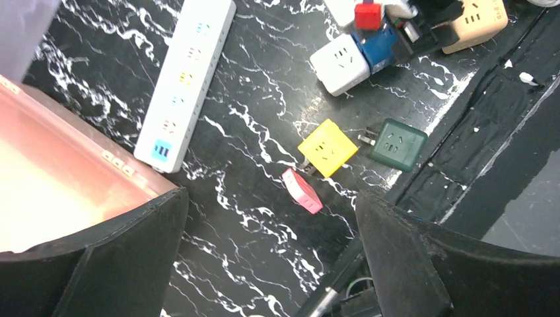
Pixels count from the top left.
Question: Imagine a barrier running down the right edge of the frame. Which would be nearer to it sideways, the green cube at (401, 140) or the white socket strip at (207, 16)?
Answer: The green cube

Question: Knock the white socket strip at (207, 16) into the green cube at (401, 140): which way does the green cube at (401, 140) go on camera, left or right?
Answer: Right

